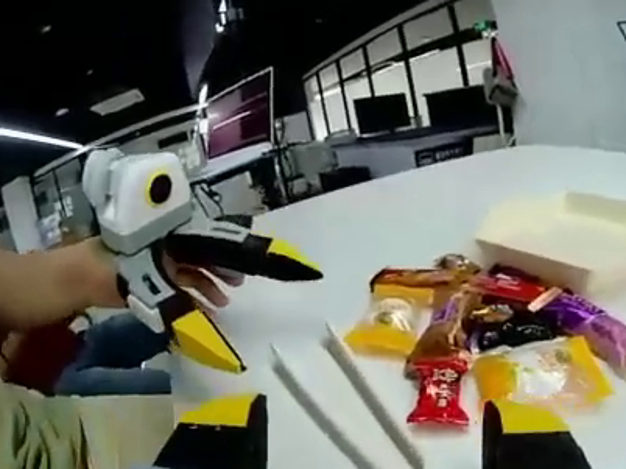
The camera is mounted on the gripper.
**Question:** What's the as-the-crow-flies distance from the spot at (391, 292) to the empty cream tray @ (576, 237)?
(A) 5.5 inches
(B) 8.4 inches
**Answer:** B

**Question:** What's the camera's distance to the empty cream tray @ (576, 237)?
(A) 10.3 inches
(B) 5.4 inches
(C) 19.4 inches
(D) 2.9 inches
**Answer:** A

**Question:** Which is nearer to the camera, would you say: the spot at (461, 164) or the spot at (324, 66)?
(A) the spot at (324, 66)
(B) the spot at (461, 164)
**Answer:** B

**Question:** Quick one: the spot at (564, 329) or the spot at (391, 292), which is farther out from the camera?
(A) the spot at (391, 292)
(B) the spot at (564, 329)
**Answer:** A

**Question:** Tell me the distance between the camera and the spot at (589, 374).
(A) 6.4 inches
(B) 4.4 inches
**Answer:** B

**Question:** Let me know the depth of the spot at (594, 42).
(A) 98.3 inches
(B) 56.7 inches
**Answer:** B

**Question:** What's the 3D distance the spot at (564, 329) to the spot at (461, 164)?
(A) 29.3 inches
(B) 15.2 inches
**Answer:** A

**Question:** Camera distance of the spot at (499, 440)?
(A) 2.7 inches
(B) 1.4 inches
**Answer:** A

